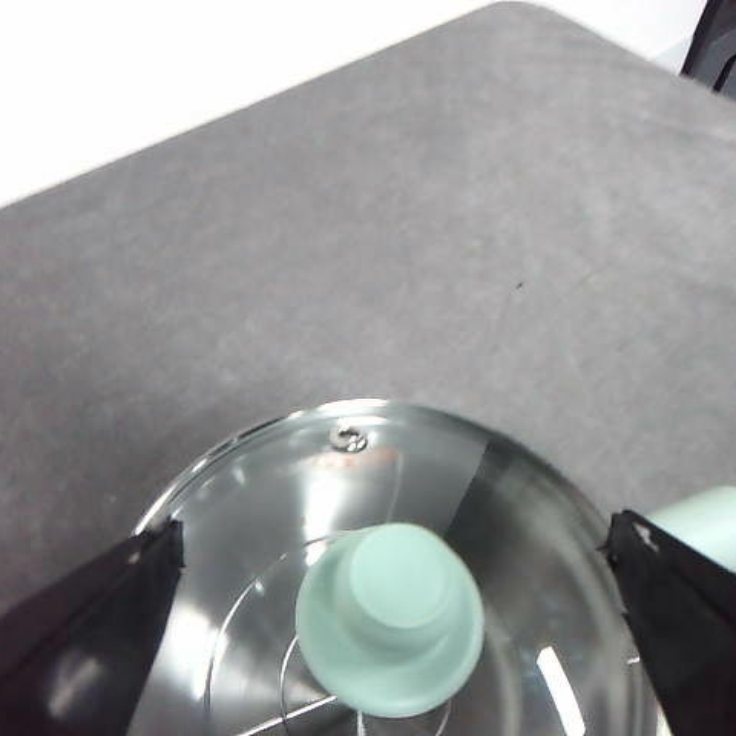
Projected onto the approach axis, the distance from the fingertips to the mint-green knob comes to 28 millimetres.
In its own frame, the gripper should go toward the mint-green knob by 3 millimetres to the left and 42 millimetres down.
